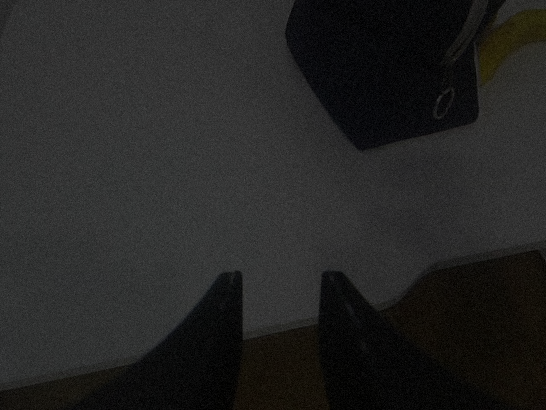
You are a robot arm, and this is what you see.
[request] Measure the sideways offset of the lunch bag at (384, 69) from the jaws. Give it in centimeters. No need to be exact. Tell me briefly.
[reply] Around 9 centimetres to the right.
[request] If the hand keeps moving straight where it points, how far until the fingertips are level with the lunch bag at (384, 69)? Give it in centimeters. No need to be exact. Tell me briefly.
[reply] About 29 centimetres along the axis.
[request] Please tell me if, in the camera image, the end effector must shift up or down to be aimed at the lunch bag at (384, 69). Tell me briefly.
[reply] The gripper should go up.
